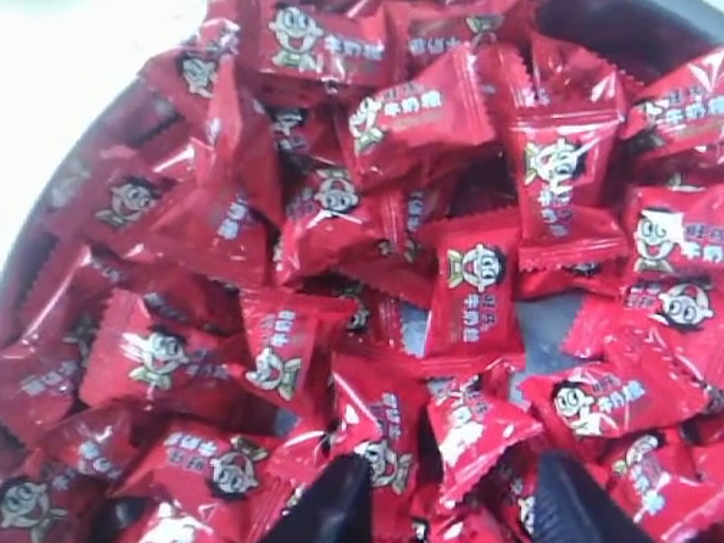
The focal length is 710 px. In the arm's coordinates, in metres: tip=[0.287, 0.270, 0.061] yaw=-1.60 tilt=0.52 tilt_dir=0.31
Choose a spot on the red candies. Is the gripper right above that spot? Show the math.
Red candies: at (474, 288)
Going straight down, the gripper lands at: (483, 479)
Gap right in the picture ≈ -0.006 m
Gap up in the picture ≈ 0.048 m
Picture right, in the arm's axes = (cos(yaw), sin(yaw)) = (cos(-1.60), sin(-1.60)) = (-0.029, -1.000)
Picture up, in the arm's axes = (-sin(yaw), cos(yaw)) = (1.000, -0.029)
Move = gap right · picture right + gap up · picture up = -0.006 · (-0.029, -1.000) + 0.048 · (1.000, -0.029) = (0.048, 0.005) m
Goal = tip + move = (0.287, 0.270) + (0.048, 0.005) = (0.335, 0.275) m
Length of the move = √(0.048² + 0.005²) = 0.048 m
Lined up (within 0.02 m)? 0.048 ≥ 0.02, so no
